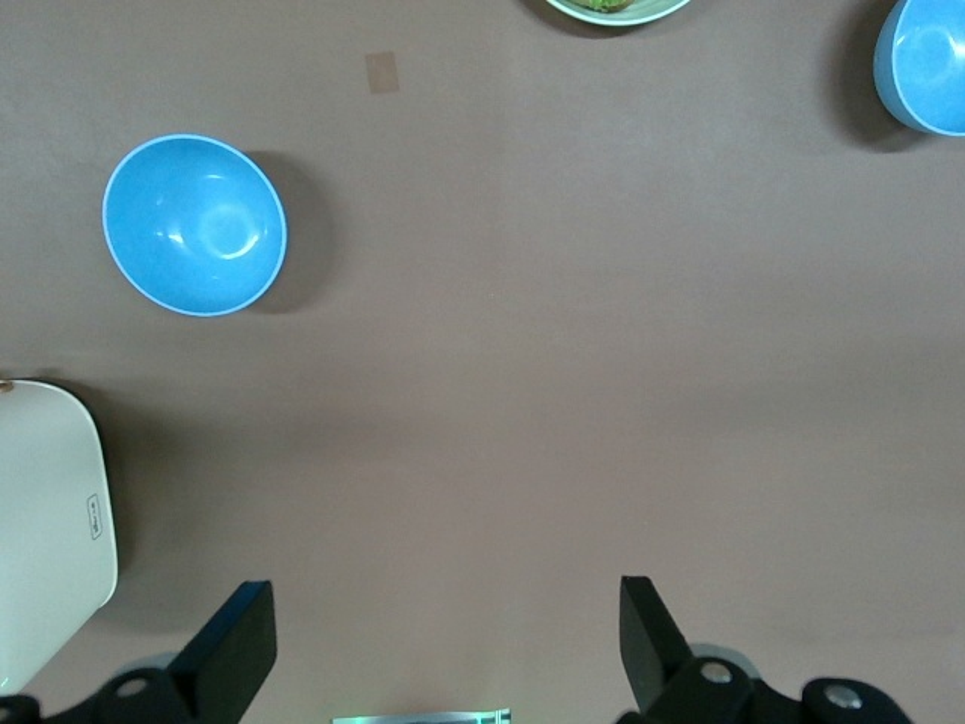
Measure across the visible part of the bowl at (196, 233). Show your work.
Actual span ≈ 13.5 cm
Edge pixels: (194, 134), (194, 314)
Span in pixels = 314 − 134 = 180 px
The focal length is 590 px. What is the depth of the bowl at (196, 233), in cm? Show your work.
Distance from the camera = focal length × actual span ÷ span in pixels = 590 × 13.5 ÷ 180 = 44.2 cm
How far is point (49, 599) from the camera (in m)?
0.441
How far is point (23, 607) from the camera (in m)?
0.411
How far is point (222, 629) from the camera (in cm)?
12.4
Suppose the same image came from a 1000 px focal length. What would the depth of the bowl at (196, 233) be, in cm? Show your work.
Distance from the camera = focal length × actual span ÷ span in pixels = 1000 × 13.5 ÷ 180 = 75.0 cm
